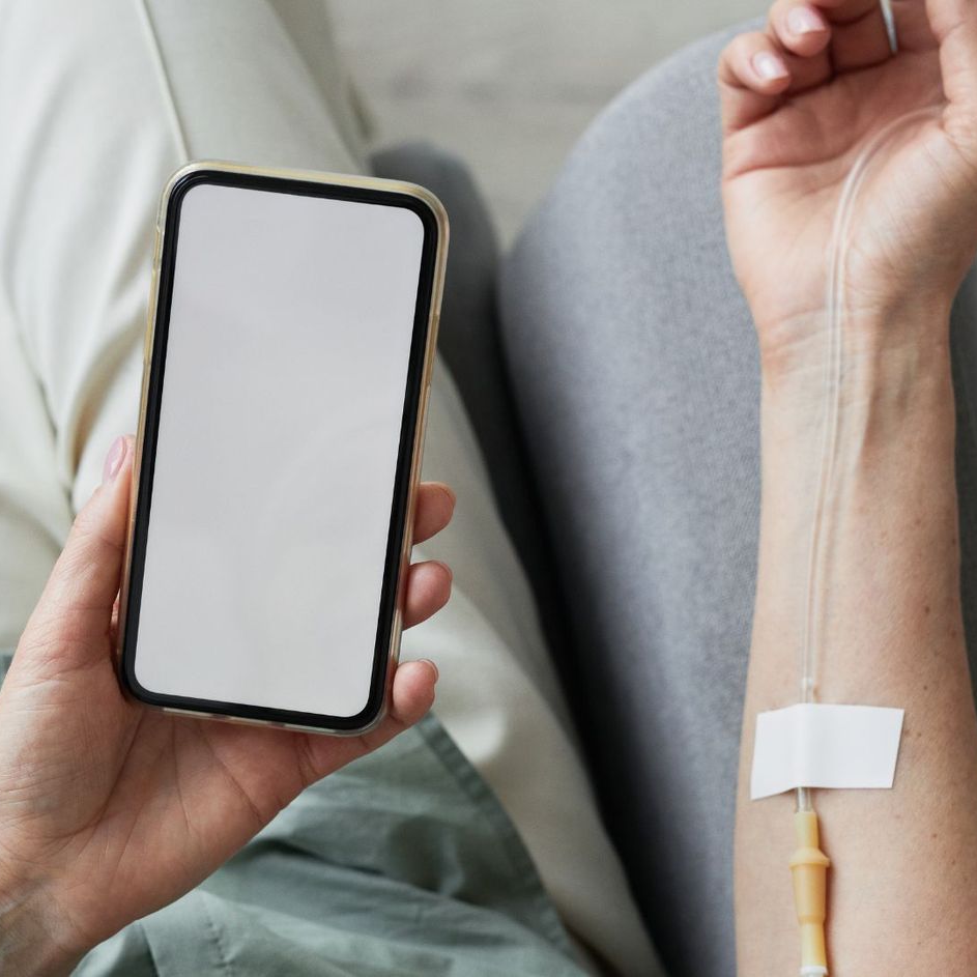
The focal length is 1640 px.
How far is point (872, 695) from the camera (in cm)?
51.1
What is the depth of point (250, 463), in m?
0.45
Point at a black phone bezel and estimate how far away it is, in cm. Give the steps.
Location: (401, 449)
Opposite edges: (262, 719), (306, 181)
Size in pixels = sqrt((306 - 262)^2 + (719 - 181)^2) = 540 px
Actual size: about 14.5 cm
Distance = focal length * actual size / size in pixels = 1640 * 14.5 / 540 = 44.0 cm
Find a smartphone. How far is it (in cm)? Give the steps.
Location: (278, 447)
Opposite edges: (250, 721), (306, 172)
Size in pixels = sqrt((306 - 250)^2 + (721 - 172)^2) = 552 px
Actual size: about 15.0 cm
Distance = focal length * actual size / size in pixels = 1640 * 15.0 / 552 = 44.6 cm
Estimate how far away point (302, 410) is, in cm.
44.3
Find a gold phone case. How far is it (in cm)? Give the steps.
Location: (415, 423)
Opposite edges: (256, 725), (312, 172)
Size in pixels = sqrt((312 - 256)^2 + (725 - 172)^2) = 556 px
Actual size: about 15.2 cm
Distance = focal length * actual size / size in pixels = 1640 * 15.2 / 556 = 44.8 cm
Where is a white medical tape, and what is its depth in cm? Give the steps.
Location: (825, 749)
Opposite edges: (755, 756), (898, 739)
Size in pixels = sqrt((898 - 755)^2 + (756 - 739)^2) = 144 px
Actual size: about 4.5 cm
Distance = focal length * actual size / size in pixels = 1640 * 4.5 / 144 = 51.2 cm
